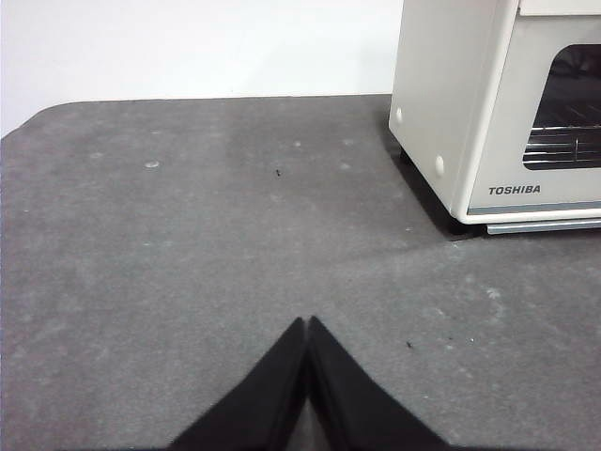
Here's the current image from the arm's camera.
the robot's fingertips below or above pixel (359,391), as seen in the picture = above
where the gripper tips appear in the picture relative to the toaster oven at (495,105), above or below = below
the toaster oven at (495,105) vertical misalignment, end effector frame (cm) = 4.6 up
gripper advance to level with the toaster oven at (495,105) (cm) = 19.4
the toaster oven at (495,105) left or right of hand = right
